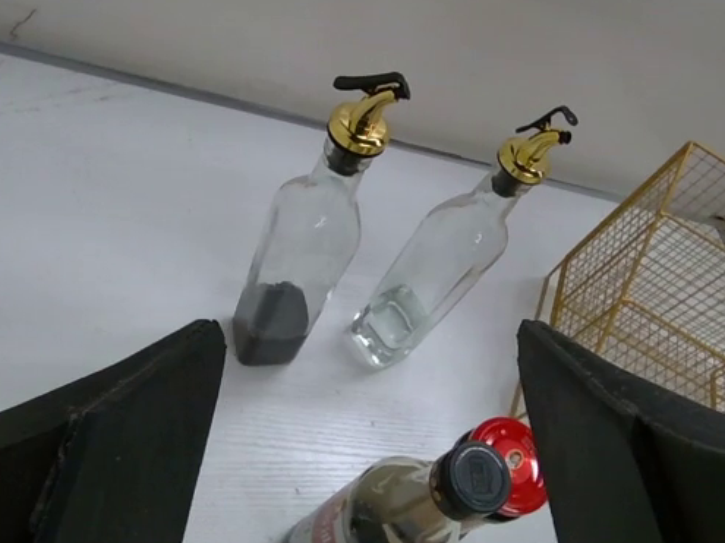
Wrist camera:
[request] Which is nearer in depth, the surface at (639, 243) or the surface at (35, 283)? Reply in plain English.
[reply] Checking the surface at (639, 243) against the surface at (35, 283), the one with less depth is the surface at (35, 283).
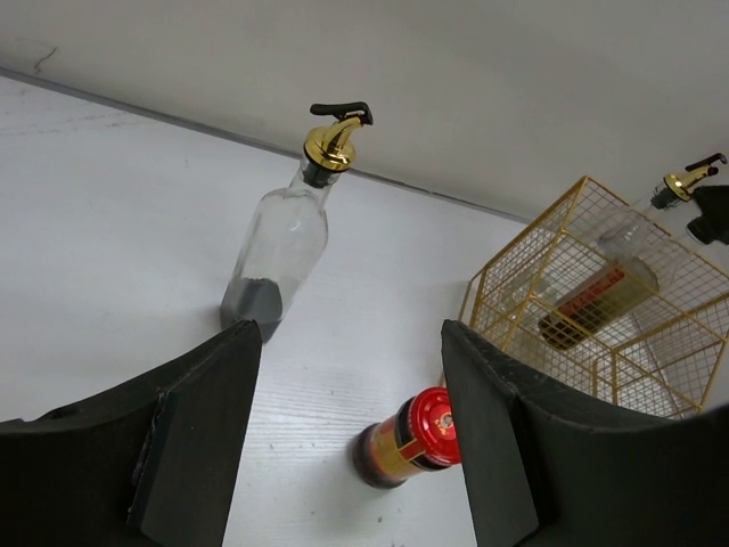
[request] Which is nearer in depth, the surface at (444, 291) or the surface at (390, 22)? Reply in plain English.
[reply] Checking the surface at (444, 291) against the surface at (390, 22), the one with less depth is the surface at (390, 22).
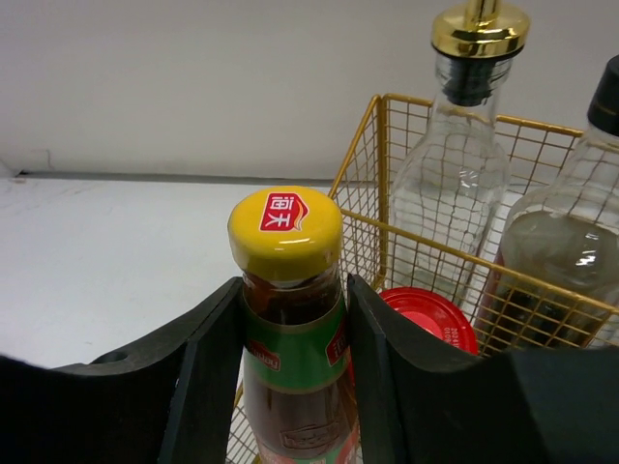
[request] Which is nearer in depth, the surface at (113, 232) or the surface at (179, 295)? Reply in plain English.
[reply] Checking the surface at (113, 232) against the surface at (179, 295), the one with less depth is the surface at (179, 295).
